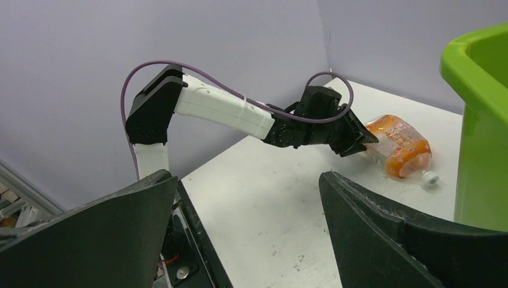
Work out how far left or right the bin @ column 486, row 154 is from the claw.
(A) right by 21.1 cm
(B) left by 21.1 cm
Answer: A
Distance from the jaw tips to the bin along the approach axis?
(A) 5.6 cm
(B) 8.3 cm
Answer: A
